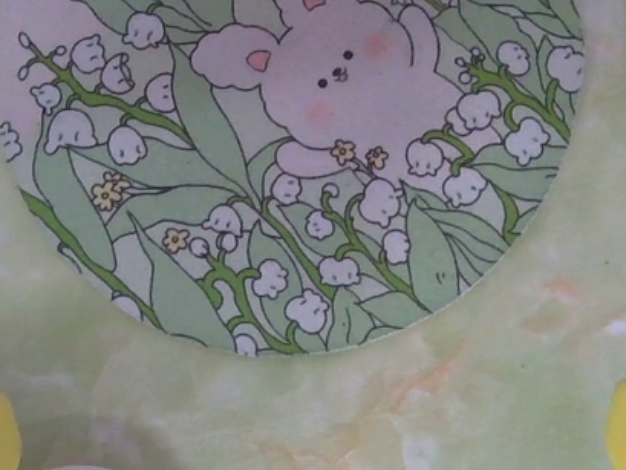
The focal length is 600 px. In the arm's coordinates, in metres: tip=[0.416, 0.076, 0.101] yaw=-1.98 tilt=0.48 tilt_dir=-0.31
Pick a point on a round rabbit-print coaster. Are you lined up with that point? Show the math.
Round rabbit-print coaster: at (296, 74)
Where the gripper would land: (324, 316)
Error right in the image ≈ -0.005 m
Error up in the image ≈ 0.073 m
Image right, in the arm's axes = (cos(yaw), sin(yaw)) = (cos(-1.98), sin(-1.98)) = (-0.398, -0.917)
Image up, in the arm's axes = (-sin(yaw), cos(yaw)) = (0.917, -0.398)
Move = error right * image right + error up * image up = -0.005 * (-0.398, -0.917) + 0.073 * (0.917, -0.398) = (0.069, -0.024) m
New position = tip + move = (0.416, 0.076) + (0.069, -0.024) = (0.485, 0.052) m
Length of the move = sqrt(0.069^2 + (-0.024)^2) = 0.073 m
Lined up (within 0.02 m)? 0.073 >= 0.02, so no
